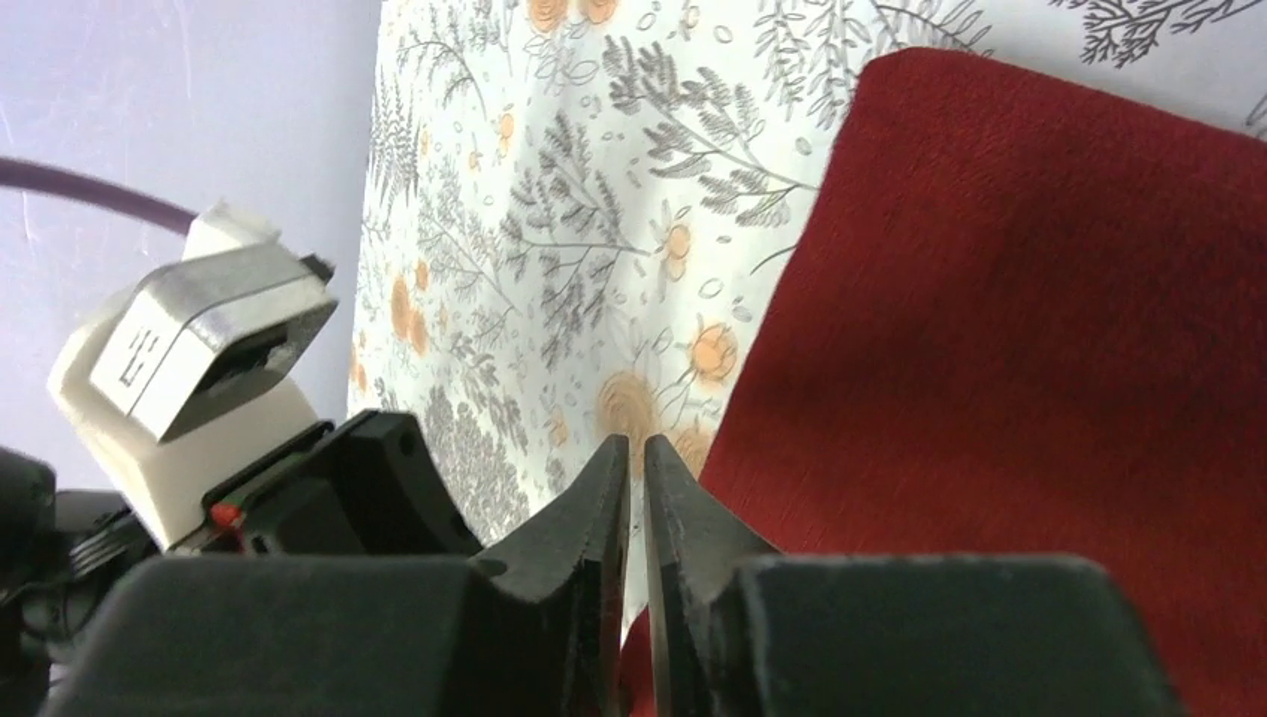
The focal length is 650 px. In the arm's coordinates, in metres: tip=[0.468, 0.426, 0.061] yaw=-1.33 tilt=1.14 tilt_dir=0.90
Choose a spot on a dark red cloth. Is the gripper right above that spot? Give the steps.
Dark red cloth: pixel (1000, 399)
Going straight down, the gripper lands at: (733, 430)
Gap right in the picture ≈ 0.064 m
Gap up in the picture ≈ 0.013 m
Picture right, in the arm's axes = (cos(yaw), sin(yaw)) = (cos(-1.33), sin(-1.33)) = (0.238, -0.971)
Picture up, in the arm's axes = (-sin(yaw), cos(yaw)) = (0.971, 0.238)
Move = gap right × picture right + gap up × picture up = 0.064 × (0.238, -0.971) + 0.013 × (0.971, 0.238) = (0.028, -0.059) m
Goal = tip + move = (0.468, 0.426) + (0.028, -0.059) = (0.496, 0.367) m
Length of the move = √(0.028² + (-0.059)²) = 0.065 m
Lined up (within 0.02 m)? 0.065 ≥ 0.02, so no
